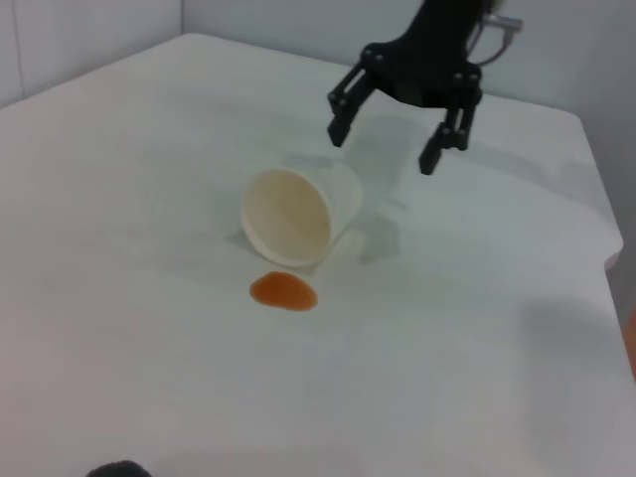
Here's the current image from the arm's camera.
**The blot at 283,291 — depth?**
40.3 centimetres

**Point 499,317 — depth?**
41.4 centimetres

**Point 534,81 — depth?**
83.7 centimetres

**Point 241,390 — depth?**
32.4 centimetres

